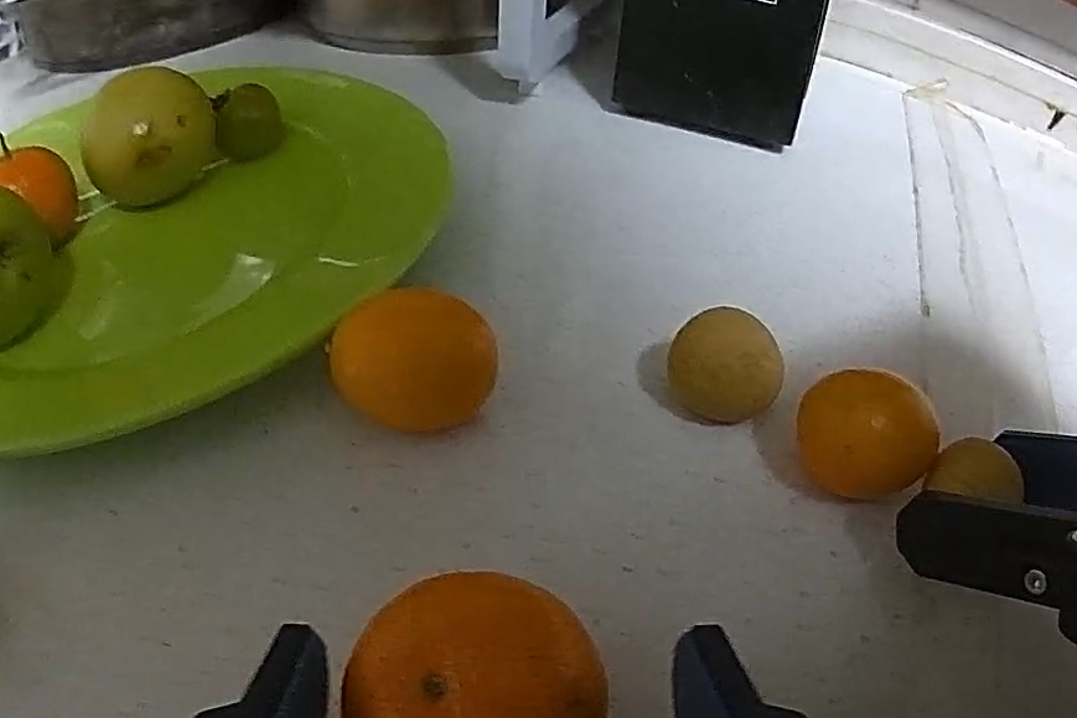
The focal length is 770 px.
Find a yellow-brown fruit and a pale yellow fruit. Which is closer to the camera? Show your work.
Yellow-brown fruit: pixel (978, 469), depth ≈ 15.1 cm
Pale yellow fruit: pixel (723, 362), depth ≈ 17.4 cm
Comparison: 15.1 < 17.4
Answer: yellow-brown fruit
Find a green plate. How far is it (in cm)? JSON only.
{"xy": [285, 248], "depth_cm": 22.3}
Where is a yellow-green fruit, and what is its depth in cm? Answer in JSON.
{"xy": [146, 135], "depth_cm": 21.5}
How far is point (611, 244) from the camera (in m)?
0.239
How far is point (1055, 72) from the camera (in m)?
0.341
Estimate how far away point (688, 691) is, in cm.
10.5
